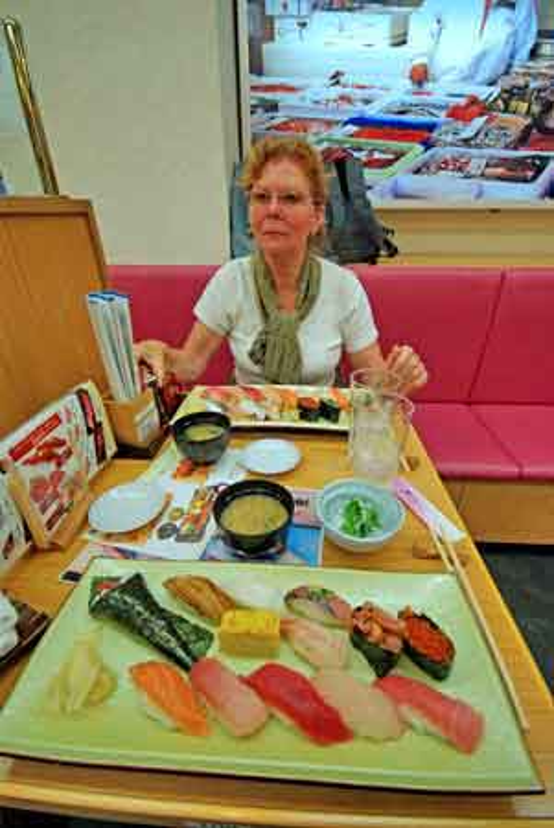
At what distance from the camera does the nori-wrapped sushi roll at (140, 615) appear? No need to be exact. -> 14 inches
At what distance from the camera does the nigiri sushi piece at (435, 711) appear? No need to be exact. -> 12 inches
